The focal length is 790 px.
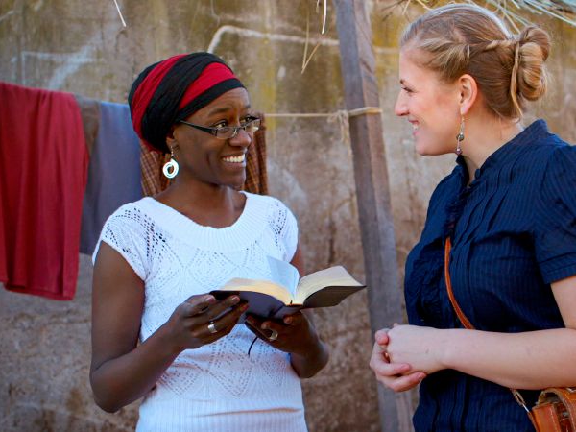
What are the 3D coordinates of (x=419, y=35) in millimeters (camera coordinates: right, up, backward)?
(312, 431, -1877)

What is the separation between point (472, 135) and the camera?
6.11ft

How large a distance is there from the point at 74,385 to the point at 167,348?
179 cm

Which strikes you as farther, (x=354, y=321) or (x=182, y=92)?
(x=354, y=321)

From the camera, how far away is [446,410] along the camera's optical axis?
5.91 feet

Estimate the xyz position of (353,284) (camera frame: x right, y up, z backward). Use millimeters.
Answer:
(155, -162, -1869)

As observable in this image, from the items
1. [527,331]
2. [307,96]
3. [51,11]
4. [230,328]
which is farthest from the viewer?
[307,96]

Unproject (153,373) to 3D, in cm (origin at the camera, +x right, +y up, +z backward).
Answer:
(-34, -40, -206)

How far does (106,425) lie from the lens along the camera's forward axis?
3.69 m

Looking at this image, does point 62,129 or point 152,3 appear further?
point 152,3

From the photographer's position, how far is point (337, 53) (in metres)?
4.57

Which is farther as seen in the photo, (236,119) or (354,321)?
(354,321)

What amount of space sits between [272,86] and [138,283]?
7.71 ft

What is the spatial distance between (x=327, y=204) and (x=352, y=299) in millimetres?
555

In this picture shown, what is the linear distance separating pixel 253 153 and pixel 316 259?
118cm

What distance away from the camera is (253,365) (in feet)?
7.30

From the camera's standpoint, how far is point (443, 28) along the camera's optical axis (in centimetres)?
184

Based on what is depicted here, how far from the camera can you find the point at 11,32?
362 cm

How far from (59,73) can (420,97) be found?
234cm

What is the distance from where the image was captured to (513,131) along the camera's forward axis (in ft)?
6.10

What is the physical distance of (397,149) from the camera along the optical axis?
479 cm

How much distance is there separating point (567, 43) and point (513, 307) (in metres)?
4.70

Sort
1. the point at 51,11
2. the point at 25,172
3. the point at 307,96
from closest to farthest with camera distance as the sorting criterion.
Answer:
the point at 25,172
the point at 51,11
the point at 307,96
